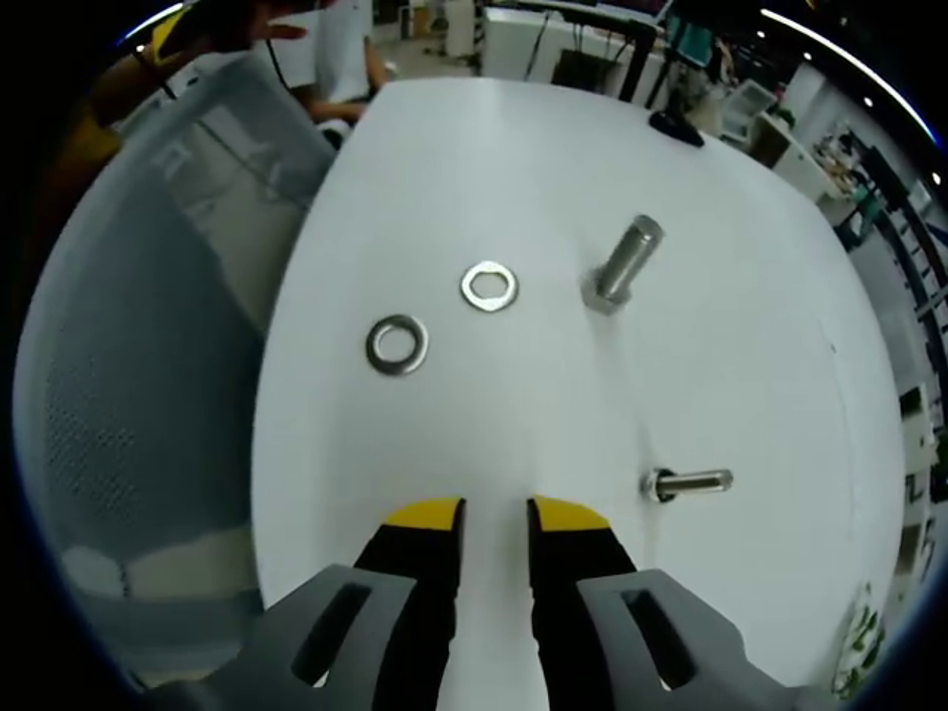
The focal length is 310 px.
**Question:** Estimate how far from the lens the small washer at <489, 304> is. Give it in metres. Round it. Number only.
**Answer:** 0.18

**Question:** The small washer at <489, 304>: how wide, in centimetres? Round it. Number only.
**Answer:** 4

